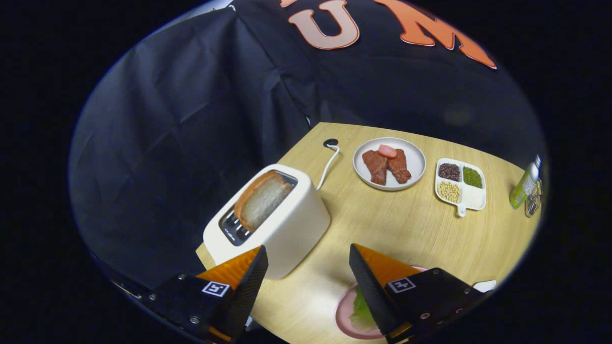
Okay, point 442,136 versus the grey plate near 413,159: which one's closer to the camera? Format: JSON

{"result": "grey plate near 413,159"}

Okay, point 213,147 versus the white toaster near 273,220: which one's closer to the camera? Format: JSON

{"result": "white toaster near 273,220"}

Okay, point 237,250 versus point 195,194: which one's closer to the camera? Format: JSON

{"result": "point 237,250"}

Okay, point 217,282 versus point 184,259: which one's closer to the camera? Format: JSON

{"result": "point 217,282"}

What's the as-the-crow-flies distance from the white toaster near 273,220 to point 237,250? Measure in inches. Format: JSON

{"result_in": 2.9}

